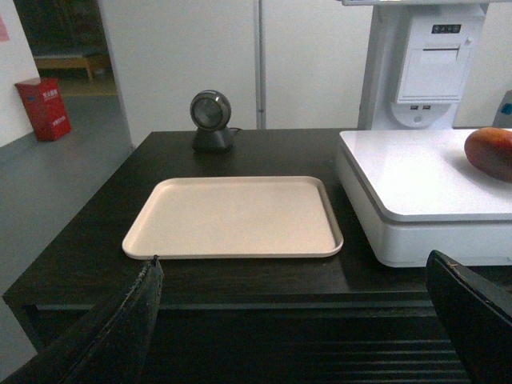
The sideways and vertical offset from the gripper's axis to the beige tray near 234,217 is 5.4 centimetres to the left and 21.1 centimetres down.
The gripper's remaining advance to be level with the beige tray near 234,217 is 34.3 centimetres.
